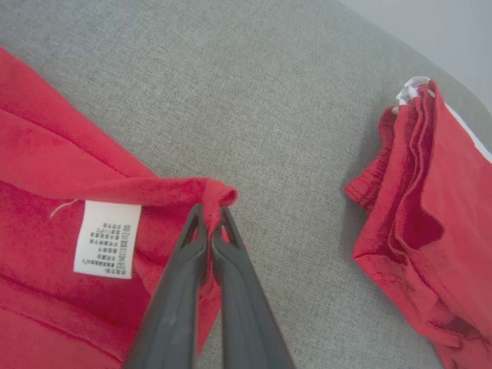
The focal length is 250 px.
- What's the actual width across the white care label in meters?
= 0.028
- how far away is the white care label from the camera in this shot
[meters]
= 0.129
